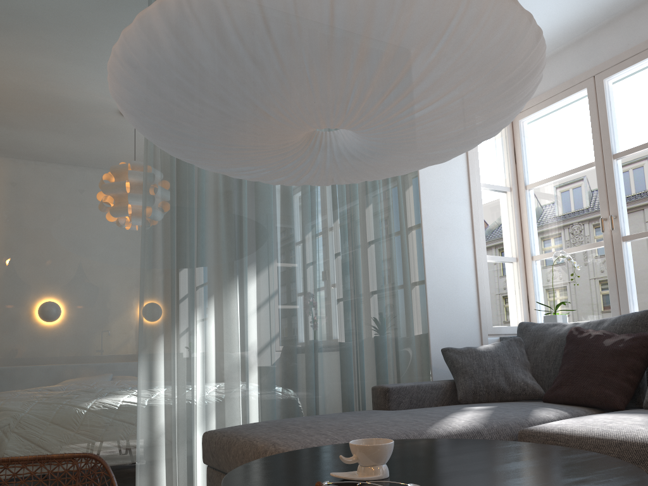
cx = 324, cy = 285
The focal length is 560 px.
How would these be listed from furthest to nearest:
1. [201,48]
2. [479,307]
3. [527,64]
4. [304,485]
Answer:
[479,307] → [527,64] → [201,48] → [304,485]

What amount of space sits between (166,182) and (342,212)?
3.47 feet

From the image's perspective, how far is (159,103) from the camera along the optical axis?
1709 mm

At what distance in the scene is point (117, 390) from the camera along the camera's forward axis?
262cm

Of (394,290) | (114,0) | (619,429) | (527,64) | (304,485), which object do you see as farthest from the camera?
(394,290)

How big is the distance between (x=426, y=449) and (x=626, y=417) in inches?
45.7

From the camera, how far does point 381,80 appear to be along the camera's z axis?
155 cm

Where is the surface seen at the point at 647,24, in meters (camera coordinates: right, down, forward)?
(1.95, -1.57, 3.38)

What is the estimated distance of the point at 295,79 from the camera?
1.53 meters

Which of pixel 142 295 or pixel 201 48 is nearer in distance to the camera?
pixel 201 48

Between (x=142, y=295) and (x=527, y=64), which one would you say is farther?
(x=142, y=295)

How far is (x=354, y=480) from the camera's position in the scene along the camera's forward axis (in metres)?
1.10

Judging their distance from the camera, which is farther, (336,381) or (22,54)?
(336,381)

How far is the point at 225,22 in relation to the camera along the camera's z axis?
1386 mm

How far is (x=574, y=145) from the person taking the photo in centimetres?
2873

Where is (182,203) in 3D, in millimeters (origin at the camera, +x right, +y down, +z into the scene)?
(-731, -422, 2893)

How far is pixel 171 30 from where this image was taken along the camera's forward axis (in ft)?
4.71

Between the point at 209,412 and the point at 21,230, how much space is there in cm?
122

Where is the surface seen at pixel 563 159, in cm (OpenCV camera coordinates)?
(1250, -657, 2920)

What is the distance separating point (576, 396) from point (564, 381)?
123 millimetres

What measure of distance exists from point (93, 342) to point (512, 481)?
211 cm

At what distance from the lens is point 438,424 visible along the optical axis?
7.26 ft

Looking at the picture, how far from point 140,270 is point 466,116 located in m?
1.71
